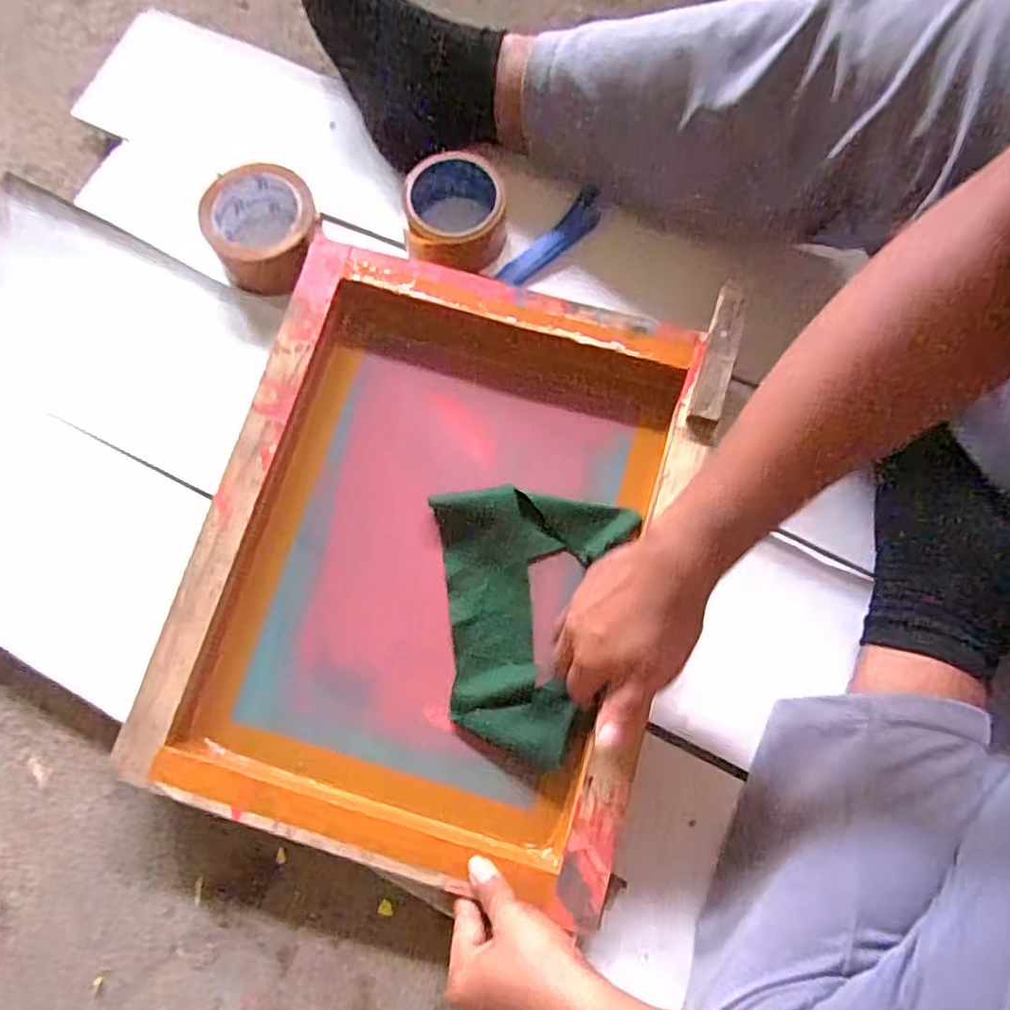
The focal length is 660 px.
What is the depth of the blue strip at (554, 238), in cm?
61.2
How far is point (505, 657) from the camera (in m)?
0.522
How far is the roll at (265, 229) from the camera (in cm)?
58.7
